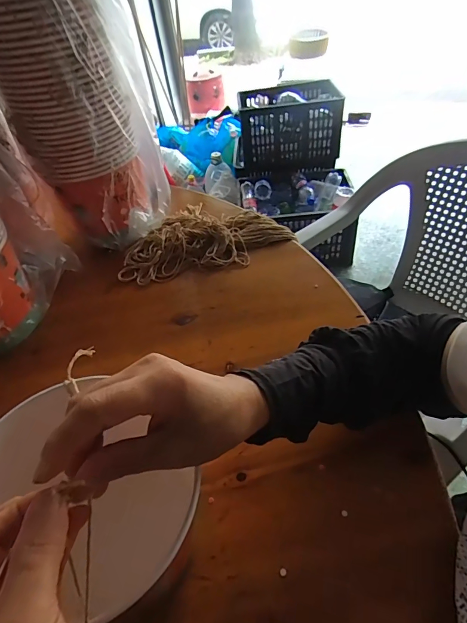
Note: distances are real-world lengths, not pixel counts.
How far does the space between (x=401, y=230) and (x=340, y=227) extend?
1082 mm

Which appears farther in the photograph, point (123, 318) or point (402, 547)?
point (123, 318)

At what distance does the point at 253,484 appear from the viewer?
0.368m

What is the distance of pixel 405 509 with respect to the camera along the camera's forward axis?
33.7 centimetres

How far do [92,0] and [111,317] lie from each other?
0.376m

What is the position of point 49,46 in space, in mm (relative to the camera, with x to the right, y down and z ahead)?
(-212, -305, 434)

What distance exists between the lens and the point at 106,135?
52.3 cm

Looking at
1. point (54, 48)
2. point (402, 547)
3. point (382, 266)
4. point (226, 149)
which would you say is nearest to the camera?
point (402, 547)

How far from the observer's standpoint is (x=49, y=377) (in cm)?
46.9

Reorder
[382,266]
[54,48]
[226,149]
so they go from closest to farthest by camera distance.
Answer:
[54,48], [382,266], [226,149]

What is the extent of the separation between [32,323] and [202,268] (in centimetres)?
25.8

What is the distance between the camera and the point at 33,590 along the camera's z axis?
0.486 ft

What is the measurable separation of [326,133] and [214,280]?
4.775 ft

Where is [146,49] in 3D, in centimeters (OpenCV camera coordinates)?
(-50.0, -150.7, 216.4)

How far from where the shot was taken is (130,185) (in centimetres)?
60.4

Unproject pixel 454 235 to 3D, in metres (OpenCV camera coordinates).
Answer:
(0.511, -0.176, 0.869)

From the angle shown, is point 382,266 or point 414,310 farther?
point 382,266

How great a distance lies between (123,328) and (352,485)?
1.118 ft

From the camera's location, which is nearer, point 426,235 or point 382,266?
point 426,235

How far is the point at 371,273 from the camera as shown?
5.496 ft

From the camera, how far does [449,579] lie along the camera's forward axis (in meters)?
0.299

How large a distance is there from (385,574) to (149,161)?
1.931 ft

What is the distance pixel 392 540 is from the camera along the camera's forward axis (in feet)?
1.060
